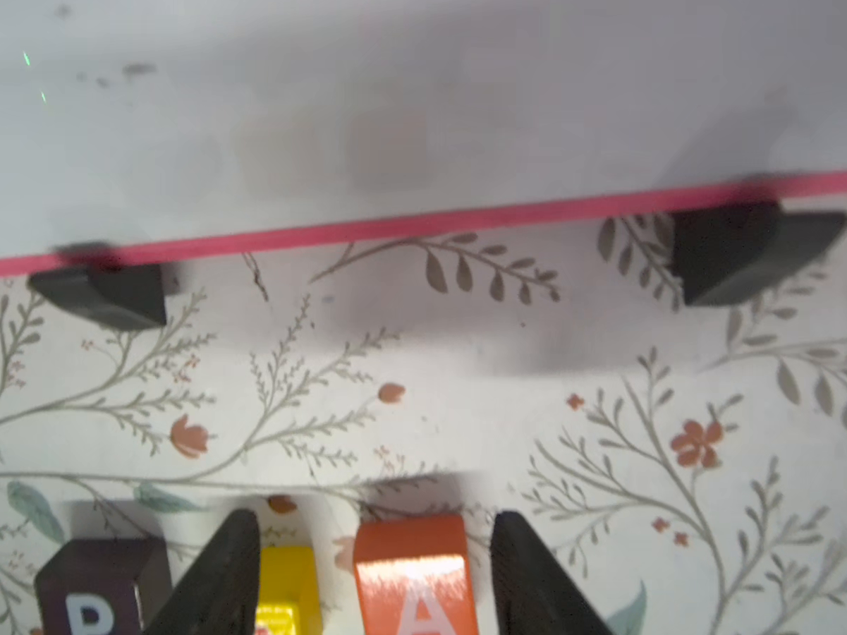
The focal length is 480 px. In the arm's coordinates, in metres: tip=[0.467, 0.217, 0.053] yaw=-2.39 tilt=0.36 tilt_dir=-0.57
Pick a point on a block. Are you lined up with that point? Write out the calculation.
Block: pixel (411, 560)
Going straight down, the gripper lands at: (389, 457)
Offset right in the picture ≈ 0.007 m
Offset up in the picture ≈ -0.019 m
Picture right, in the arm's axes = (cos(yaw), sin(yaw)) = (cos(-2.39), sin(-2.39)) = (-0.731, -0.683)
Picture up, in the arm's axes = (-sin(yaw), cos(yaw)) = (0.683, -0.731)
Move = offset right × picture right + offset up × picture up = 0.007 × (-0.731, -0.683) + (-0.019) × (0.683, -0.731) = (-0.018, 0.009) m
New position = tip + move = (0.467, 0.217) + (-0.018, 0.009) = (0.449, 0.226) m
Length of the move = √((-0.018)² + 0.009²) = 0.02012 m
Lined up (within 0.02 m)? 0.02012 ≥ 0.02, so no
